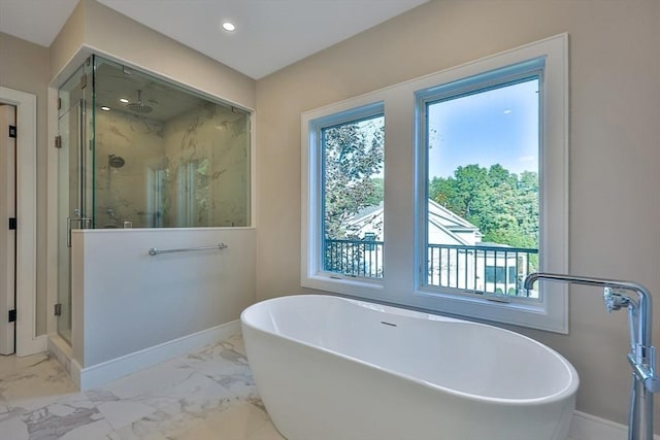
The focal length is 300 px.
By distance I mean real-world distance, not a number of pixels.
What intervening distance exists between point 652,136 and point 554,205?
1.55ft

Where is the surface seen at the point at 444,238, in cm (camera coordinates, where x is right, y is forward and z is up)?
(80, 207, -13)

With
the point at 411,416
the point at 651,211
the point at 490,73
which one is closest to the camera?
the point at 411,416

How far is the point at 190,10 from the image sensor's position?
2105 mm

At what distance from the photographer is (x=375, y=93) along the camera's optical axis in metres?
2.25

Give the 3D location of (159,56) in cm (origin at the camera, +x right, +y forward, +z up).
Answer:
(-135, 238, 130)

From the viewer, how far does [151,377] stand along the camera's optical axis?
7.09ft

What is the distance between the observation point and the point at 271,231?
3010mm

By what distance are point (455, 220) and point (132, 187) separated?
2643 millimetres

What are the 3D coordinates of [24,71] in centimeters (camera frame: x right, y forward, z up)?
(-248, 243, 121)

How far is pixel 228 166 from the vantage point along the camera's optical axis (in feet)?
10.1

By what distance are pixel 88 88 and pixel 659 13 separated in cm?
336

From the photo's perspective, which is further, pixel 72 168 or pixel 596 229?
pixel 72 168

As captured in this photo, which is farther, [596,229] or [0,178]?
[0,178]

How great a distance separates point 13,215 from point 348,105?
287 centimetres

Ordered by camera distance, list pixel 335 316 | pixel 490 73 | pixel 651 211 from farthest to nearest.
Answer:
pixel 335 316, pixel 490 73, pixel 651 211

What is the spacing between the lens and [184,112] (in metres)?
2.80

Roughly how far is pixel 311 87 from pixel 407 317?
6.78 ft

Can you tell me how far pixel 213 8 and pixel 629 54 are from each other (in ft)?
7.96

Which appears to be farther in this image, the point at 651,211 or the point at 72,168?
the point at 72,168

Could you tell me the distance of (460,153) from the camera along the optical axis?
201 centimetres

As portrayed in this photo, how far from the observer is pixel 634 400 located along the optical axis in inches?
43.8

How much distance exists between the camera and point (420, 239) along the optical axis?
212 centimetres
